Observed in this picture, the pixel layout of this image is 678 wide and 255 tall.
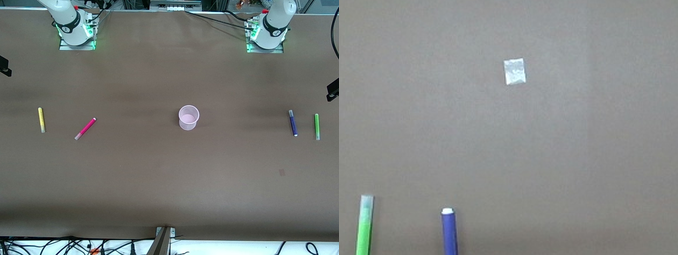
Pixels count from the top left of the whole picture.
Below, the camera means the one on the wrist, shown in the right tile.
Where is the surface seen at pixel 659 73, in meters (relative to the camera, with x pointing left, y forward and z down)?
(-0.185, 0.567, -0.064)

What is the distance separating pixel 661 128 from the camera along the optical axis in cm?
56.4

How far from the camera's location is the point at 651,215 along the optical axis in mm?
559

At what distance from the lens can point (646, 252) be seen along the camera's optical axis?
557 millimetres

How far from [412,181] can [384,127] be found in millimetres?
78

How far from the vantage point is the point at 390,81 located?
573 millimetres

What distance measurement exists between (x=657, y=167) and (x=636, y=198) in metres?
0.05

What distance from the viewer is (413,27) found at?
1.887 feet

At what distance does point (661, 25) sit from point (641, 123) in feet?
0.40

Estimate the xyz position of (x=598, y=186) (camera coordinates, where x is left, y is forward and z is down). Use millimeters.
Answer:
(-112, 562, 75)

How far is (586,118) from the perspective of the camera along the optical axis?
566 millimetres

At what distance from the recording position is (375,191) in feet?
1.86

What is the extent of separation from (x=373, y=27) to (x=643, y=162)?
0.38 meters

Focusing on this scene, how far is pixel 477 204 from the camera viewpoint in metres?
0.56

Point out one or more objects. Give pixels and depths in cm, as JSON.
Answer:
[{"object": "green pen", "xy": [364, 246], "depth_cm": 55.7}]
